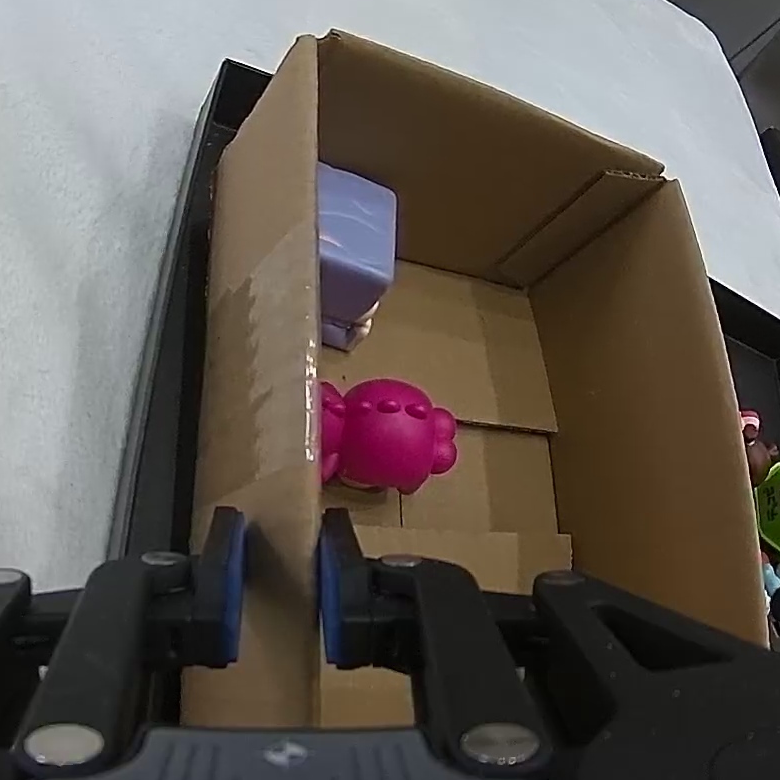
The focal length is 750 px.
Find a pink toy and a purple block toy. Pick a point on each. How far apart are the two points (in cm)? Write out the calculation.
Pink toy: pixel (384, 437), depth ≈ 22.4 cm
Purple block toy: pixel (356, 211), depth ≈ 23.9 cm
Offset in the image plane ≈ 7.2 cm
Depth offset = 23.9 − 22.4 = 1.5 cm
Total distance = √(offset in the image plane² + depth offset²) = √(7.2² + 1.5²) = 7.4 cm
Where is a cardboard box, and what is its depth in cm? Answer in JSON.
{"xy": [551, 306], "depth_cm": 30.4}
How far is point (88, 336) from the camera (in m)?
0.24
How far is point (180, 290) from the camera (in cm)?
25.4
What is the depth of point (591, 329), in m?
0.28
